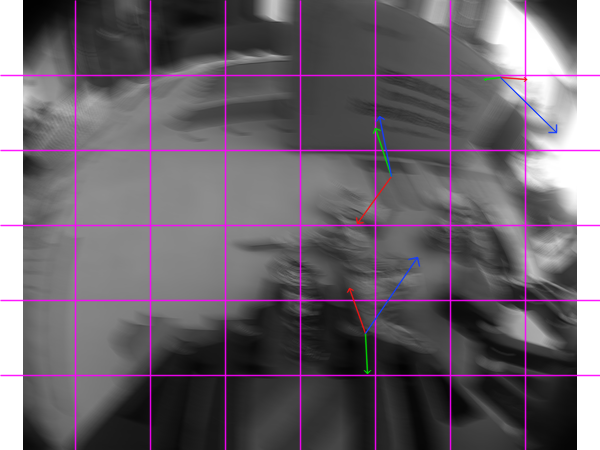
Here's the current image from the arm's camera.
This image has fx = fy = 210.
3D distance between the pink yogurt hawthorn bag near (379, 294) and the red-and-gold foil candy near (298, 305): 48 mm
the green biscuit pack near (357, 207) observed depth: 146 mm
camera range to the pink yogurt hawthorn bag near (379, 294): 114 mm
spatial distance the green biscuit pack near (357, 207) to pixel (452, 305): 98 mm
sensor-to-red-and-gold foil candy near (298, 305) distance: 109 mm
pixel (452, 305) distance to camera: 109 mm
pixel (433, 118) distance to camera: 150 mm
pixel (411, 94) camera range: 131 mm
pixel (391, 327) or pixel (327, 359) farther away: pixel (391, 327)
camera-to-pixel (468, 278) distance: 99 mm
